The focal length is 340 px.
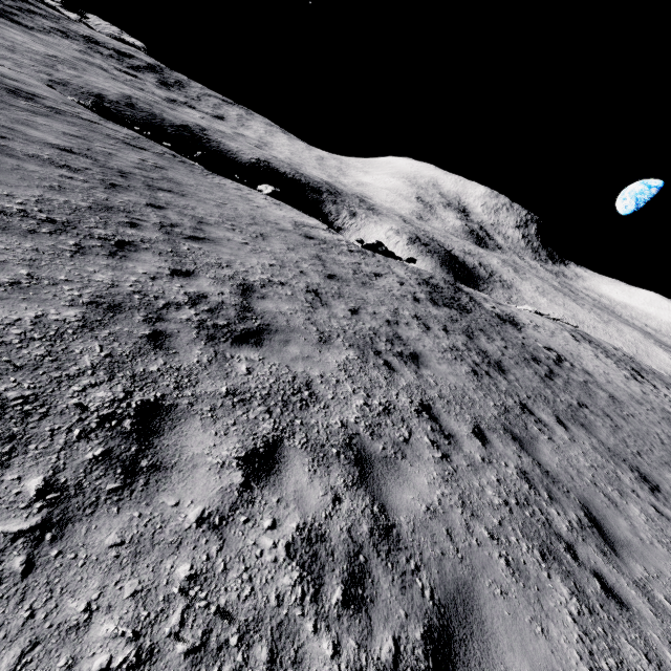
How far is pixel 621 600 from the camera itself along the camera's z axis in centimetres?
366

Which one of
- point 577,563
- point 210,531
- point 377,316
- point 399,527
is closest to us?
point 210,531

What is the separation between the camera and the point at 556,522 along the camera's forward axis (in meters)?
4.44

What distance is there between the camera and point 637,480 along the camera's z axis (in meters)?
7.31

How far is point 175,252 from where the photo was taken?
21.6 ft

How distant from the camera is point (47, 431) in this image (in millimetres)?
2373

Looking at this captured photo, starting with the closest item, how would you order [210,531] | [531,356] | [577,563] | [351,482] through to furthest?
[210,531], [351,482], [577,563], [531,356]

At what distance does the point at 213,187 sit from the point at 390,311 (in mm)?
10020

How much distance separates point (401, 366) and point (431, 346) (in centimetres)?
264

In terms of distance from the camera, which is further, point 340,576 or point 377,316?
point 377,316

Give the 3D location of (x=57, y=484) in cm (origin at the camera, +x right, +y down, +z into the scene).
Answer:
(-175, 94, 210)

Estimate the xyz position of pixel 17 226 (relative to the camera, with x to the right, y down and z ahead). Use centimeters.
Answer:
(-427, -146, 450)

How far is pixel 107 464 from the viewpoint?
236 centimetres

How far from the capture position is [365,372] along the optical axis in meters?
5.75

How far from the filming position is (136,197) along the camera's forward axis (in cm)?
852

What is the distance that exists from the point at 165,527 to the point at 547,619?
10.9 feet

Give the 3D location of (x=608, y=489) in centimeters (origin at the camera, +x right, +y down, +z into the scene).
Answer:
(515, 289, 632)

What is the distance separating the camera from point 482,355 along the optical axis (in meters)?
10.5

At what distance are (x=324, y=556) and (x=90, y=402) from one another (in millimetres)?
2233

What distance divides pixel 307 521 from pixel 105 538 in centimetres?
138

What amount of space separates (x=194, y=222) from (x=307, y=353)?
5.88 metres

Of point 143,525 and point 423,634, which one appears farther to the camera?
point 423,634

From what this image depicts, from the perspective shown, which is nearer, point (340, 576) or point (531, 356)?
point (340, 576)
